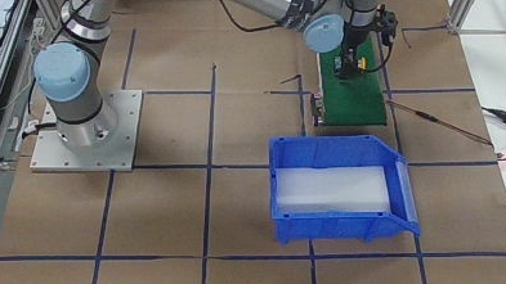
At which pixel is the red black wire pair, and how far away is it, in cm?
(429, 118), 124.4 cm
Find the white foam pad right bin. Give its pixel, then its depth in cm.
(300, 189), 111.4 cm
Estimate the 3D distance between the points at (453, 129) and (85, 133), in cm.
92.7
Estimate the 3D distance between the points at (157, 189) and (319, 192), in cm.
39.0
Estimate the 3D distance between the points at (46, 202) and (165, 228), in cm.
29.6
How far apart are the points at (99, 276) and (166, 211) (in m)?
0.208
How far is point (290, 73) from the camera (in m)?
1.331
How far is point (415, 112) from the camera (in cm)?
126.0
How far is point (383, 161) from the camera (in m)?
1.123
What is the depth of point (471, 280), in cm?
102.8
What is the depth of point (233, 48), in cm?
138.3
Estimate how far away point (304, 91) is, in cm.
129.8
